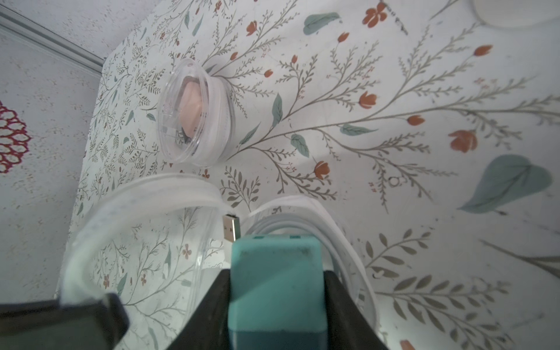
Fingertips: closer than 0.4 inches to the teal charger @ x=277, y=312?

No

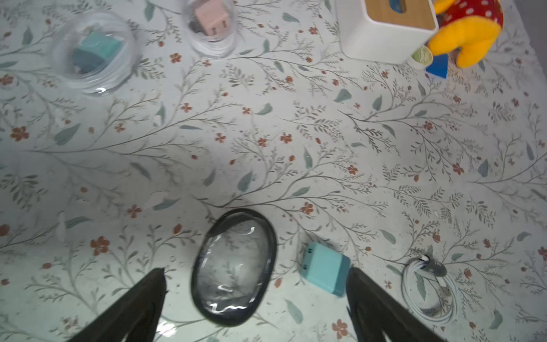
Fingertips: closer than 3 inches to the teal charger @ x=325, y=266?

No

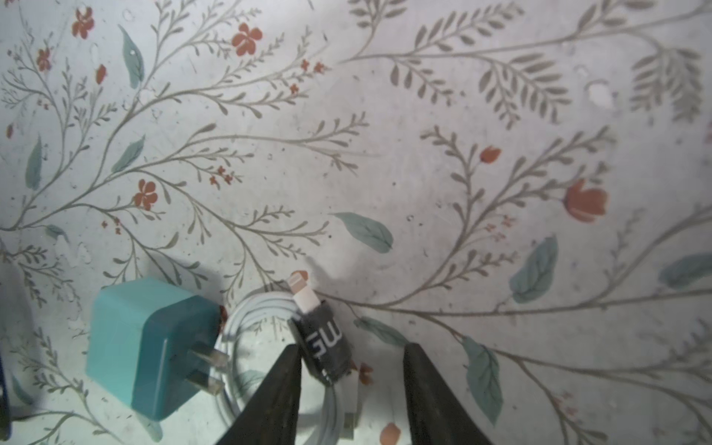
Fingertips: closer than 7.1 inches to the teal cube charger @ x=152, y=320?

Yes

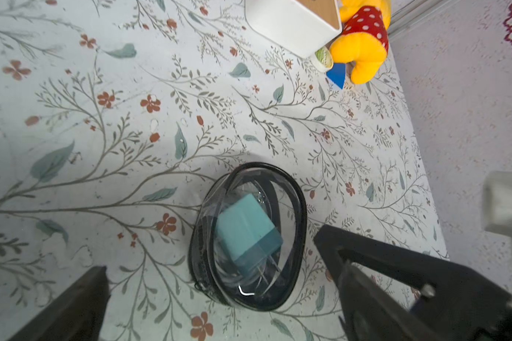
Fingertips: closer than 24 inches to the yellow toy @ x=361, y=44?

Yes

